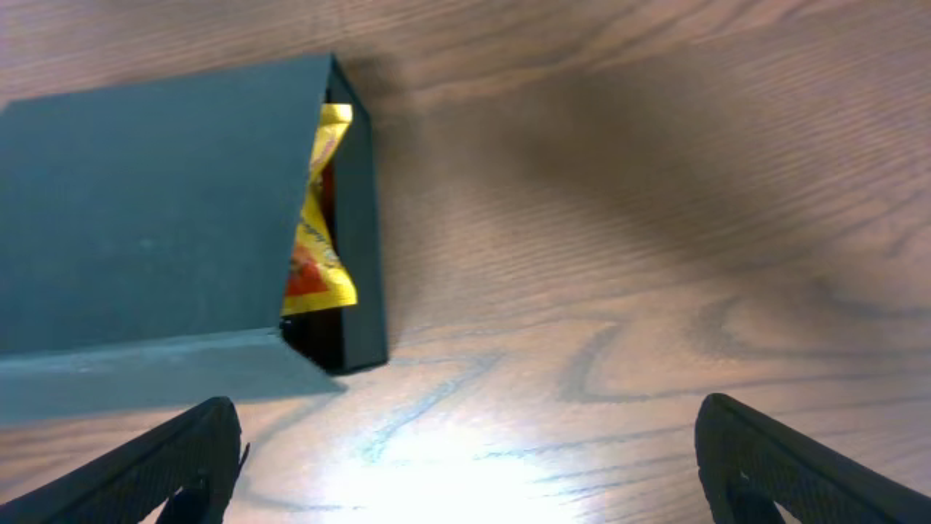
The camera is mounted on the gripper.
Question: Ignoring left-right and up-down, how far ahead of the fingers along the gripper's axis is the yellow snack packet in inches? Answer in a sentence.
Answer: The yellow snack packet is 5.5 inches ahead.

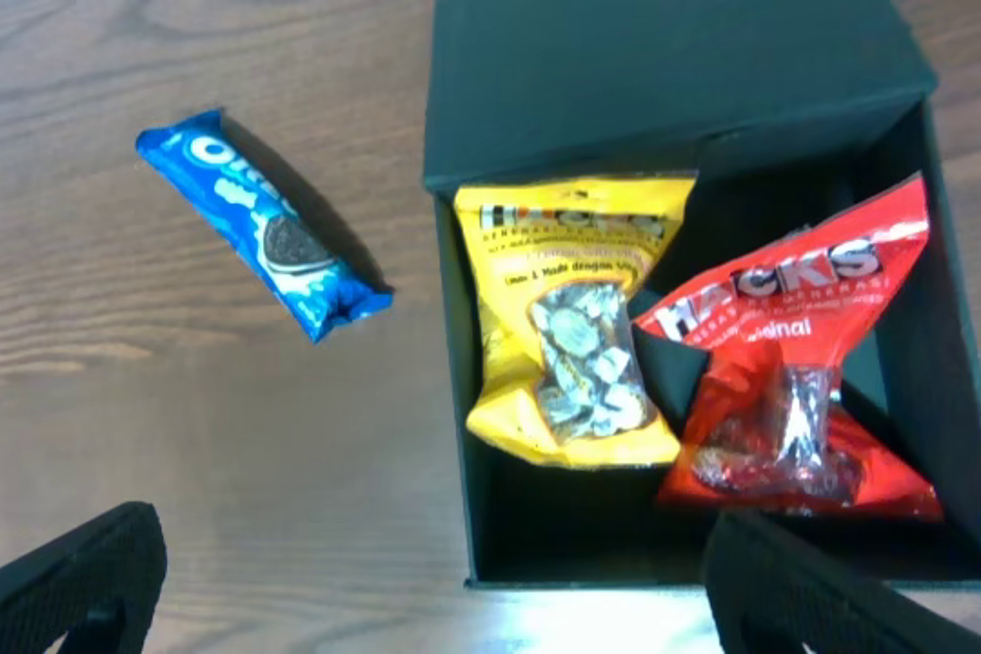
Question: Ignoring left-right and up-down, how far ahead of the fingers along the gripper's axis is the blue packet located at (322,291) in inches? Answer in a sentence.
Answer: The blue packet located at (322,291) is 9.1 inches ahead.

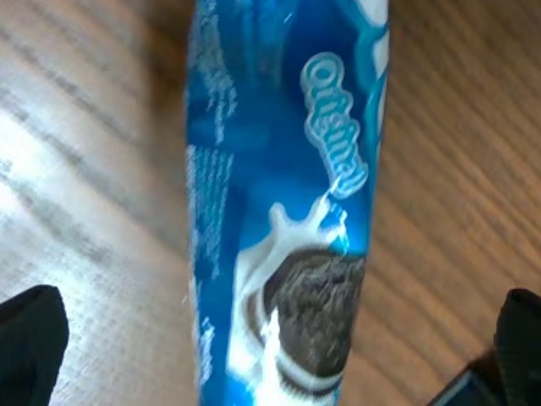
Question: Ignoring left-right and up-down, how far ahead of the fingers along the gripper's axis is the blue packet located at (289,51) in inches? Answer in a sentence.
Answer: The blue packet is 1.1 inches ahead.

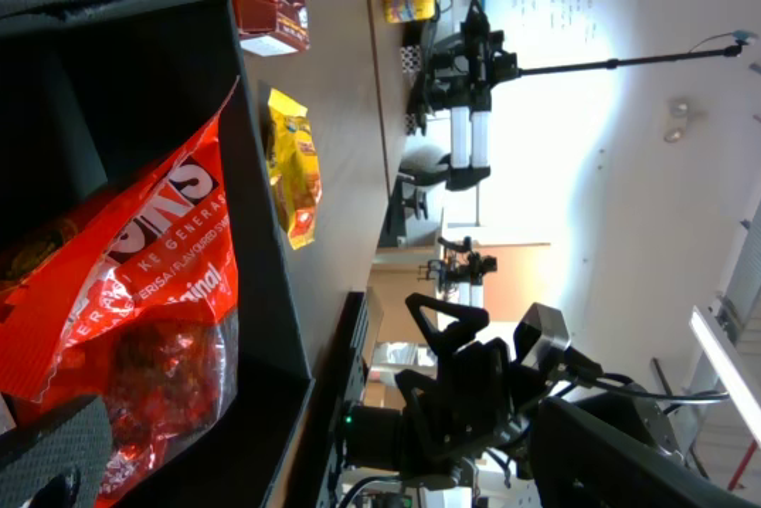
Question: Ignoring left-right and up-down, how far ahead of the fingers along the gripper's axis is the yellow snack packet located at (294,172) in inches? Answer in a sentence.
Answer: The yellow snack packet located at (294,172) is 11.3 inches ahead.

